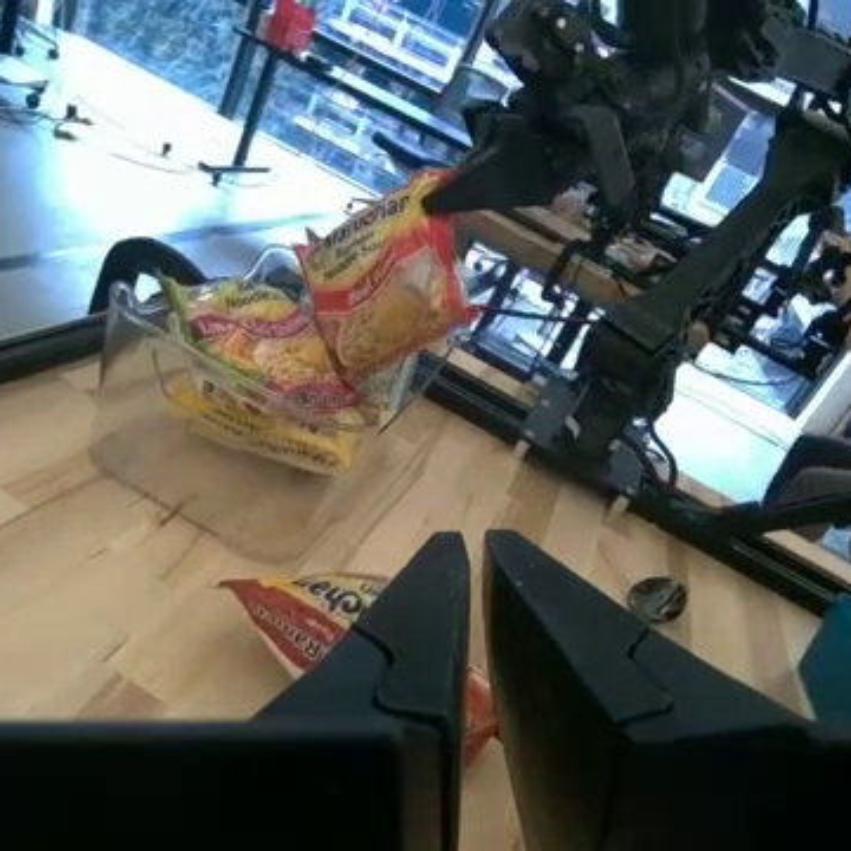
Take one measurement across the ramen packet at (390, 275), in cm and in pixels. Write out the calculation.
Real size ≈ 9.5 cm
Edge pixels: (316, 313), (453, 244)
Apparent size = sqrt((453 - 316)^2 + (313 - 244)^2) = 153 px
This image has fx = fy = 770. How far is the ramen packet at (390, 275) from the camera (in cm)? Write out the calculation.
Distance = focal length * real size / apparent size = 770 * 9.5 / 153 = 47.8 cm
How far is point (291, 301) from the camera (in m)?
0.502
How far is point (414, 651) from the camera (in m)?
0.069
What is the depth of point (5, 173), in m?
3.282
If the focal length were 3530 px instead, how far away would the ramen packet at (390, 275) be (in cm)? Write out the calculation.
Distance = focal length * real size / apparent size = 3530 * 9.5 / 153 = 219.2 cm
